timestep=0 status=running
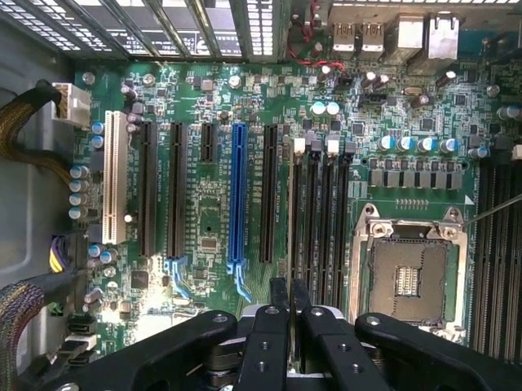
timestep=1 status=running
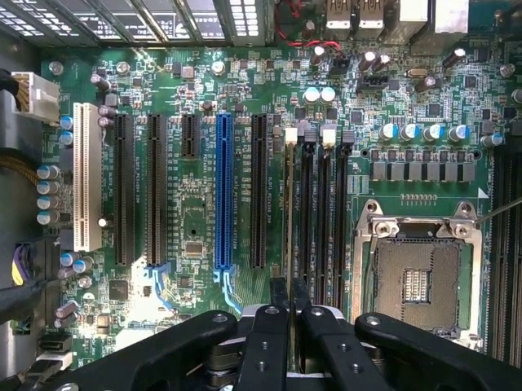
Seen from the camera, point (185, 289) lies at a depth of 7.7in.
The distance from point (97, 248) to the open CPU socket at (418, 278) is 7.6in.
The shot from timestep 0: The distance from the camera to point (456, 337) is 8.4in.
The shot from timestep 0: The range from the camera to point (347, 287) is 8.5in.
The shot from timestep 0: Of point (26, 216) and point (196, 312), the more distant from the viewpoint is point (196, 312).
